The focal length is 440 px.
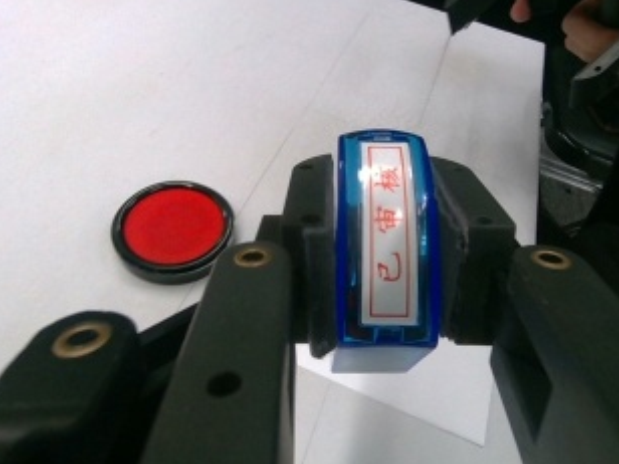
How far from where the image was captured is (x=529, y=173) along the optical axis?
1.136ft

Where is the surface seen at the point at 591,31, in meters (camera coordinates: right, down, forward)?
(0.162, -0.116, 0.236)

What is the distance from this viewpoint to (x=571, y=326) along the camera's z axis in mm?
59

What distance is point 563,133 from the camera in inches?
30.16

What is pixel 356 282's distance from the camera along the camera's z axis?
93mm

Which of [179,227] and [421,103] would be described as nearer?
[179,227]

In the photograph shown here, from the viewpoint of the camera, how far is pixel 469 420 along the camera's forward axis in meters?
0.223

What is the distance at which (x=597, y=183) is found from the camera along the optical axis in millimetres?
1269

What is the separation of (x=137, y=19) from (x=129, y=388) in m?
0.424

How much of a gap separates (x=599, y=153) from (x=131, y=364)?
2.908 feet

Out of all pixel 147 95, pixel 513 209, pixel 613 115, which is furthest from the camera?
pixel 613 115

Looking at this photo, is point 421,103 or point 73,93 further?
point 421,103

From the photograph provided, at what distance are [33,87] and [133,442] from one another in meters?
0.353

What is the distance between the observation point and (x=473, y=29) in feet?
1.565

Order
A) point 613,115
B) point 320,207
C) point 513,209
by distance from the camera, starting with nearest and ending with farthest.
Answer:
point 320,207 → point 513,209 → point 613,115

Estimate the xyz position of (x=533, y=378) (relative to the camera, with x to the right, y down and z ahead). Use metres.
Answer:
(0.039, 0.026, 0.072)

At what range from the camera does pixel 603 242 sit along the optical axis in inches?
12.86

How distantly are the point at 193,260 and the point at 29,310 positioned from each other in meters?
0.085

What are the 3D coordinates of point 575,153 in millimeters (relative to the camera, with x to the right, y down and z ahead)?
(492, -145, 763)

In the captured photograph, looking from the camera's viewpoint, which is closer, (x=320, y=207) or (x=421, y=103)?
(x=320, y=207)

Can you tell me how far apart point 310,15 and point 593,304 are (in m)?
0.454

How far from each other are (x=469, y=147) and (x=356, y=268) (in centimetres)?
30.1

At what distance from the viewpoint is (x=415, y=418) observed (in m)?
0.221
